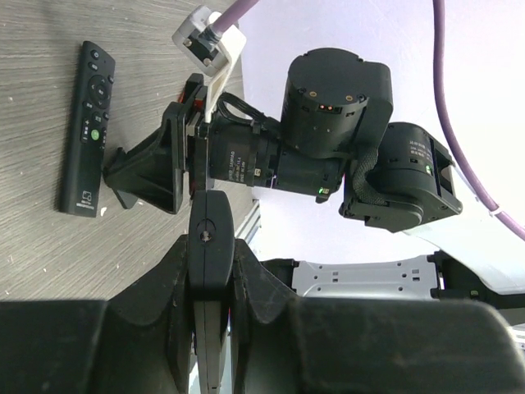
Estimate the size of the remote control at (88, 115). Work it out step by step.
Physical size ~ 15.0 cm
Edge pixels: (76, 215), (98, 46)
Size in the image = sqrt((98 - 76)**2 + (215 - 46)**2) = 170 px
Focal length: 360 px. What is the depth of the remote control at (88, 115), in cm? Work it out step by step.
Distance = focal length * physical size / size in the image = 360 * 15.0 / 170 = 31.8 cm
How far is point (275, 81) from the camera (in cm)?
75.9
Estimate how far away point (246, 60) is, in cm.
75.8
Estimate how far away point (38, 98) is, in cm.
27.1
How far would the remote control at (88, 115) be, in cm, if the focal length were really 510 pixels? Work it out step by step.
Distance = focal length * physical size / size in the image = 510 * 15.0 / 170 = 45.0 cm
